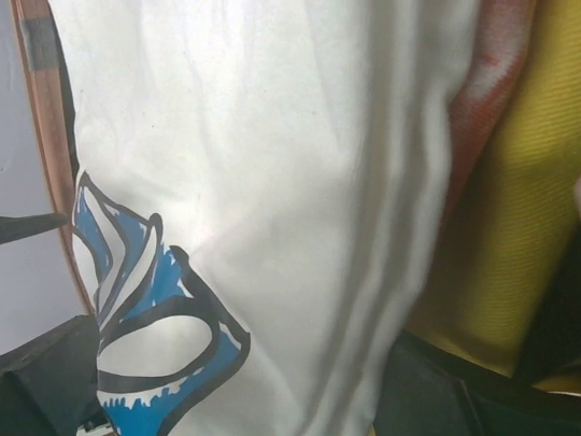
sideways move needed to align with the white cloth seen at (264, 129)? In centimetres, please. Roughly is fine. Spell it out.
one centimetre right
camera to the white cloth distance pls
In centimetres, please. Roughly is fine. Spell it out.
twelve centimetres
